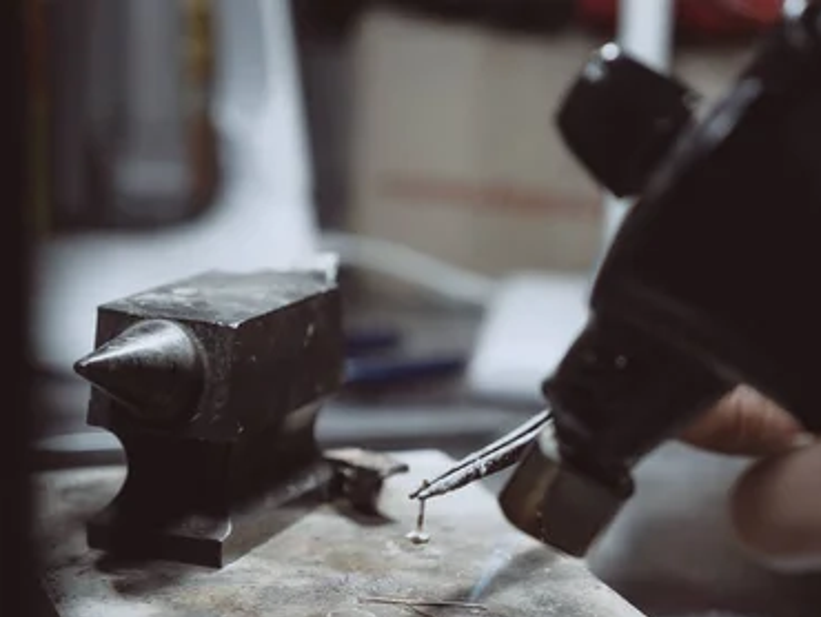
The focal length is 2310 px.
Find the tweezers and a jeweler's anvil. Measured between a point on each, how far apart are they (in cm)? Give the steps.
Tweezers: at (484, 460), depth: about 56.1 cm
Jeweler's anvil: at (214, 409), depth: about 54.3 cm
Difference across the image: about 6.4 cm
Depth difference = 56.1 - 54.3 = 1.8 cm
Total distance = sqrt(difference across the image^2 + depth difference^2) = sqrt(6.4^2 + 1.8^2) = 6.6 cm
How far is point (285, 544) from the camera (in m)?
0.57
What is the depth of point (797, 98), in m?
0.44
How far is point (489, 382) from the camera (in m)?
0.81
